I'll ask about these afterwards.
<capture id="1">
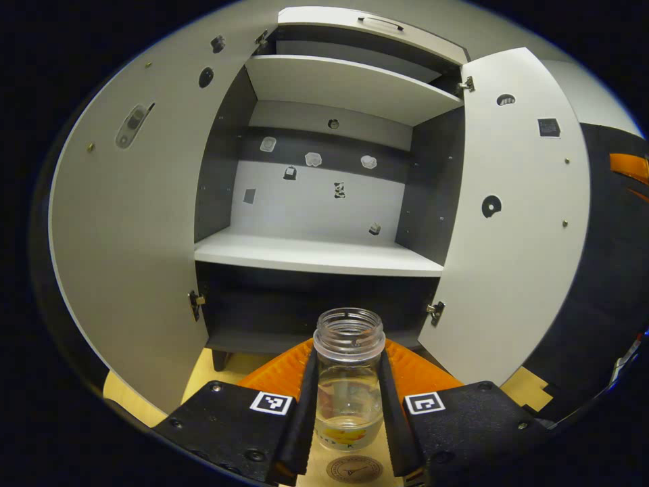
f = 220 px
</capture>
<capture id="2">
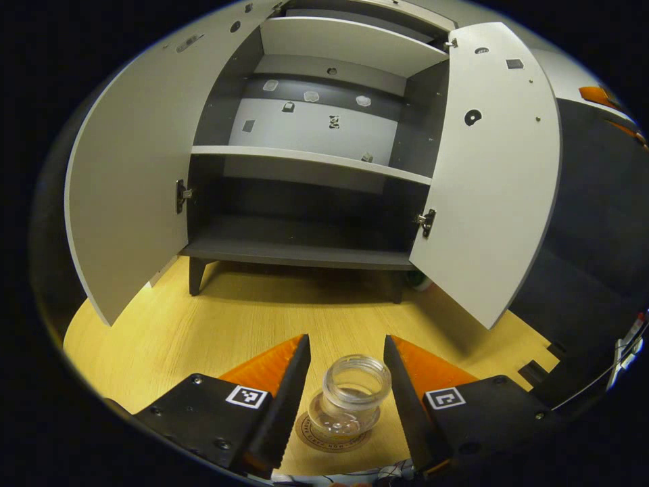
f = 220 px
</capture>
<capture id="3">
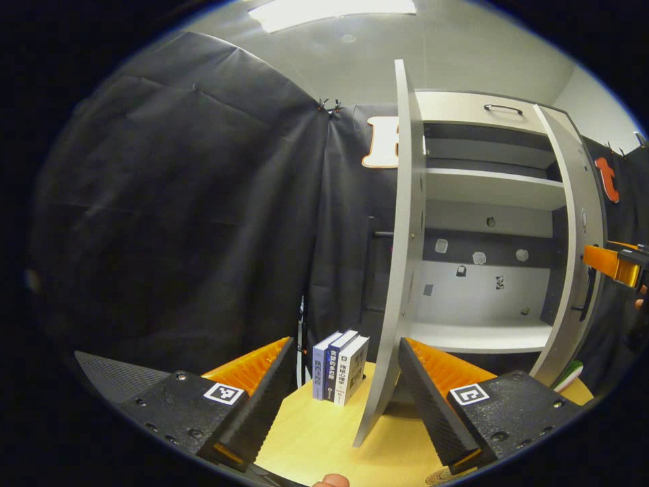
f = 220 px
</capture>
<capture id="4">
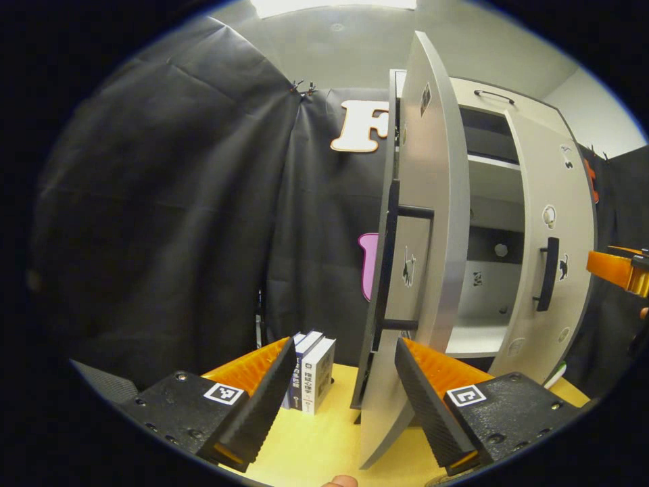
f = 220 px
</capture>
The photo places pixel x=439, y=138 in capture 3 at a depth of 48.6 cm.
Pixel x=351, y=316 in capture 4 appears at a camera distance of 72.9 cm.
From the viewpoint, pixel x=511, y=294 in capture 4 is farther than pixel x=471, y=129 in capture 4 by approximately 6.6 cm.
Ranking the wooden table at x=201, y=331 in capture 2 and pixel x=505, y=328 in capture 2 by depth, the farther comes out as pixel x=505, y=328 in capture 2.
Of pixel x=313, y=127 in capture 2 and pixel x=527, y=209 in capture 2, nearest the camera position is pixel x=527, y=209 in capture 2.
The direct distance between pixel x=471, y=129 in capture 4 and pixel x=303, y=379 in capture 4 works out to 83.8 cm.
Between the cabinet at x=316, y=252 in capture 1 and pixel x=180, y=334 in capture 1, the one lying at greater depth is the cabinet at x=316, y=252 in capture 1.
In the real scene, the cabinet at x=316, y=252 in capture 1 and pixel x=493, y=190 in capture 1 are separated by 33.8 cm, point to point.
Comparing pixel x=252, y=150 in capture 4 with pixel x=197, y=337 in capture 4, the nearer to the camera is pixel x=197, y=337 in capture 4.
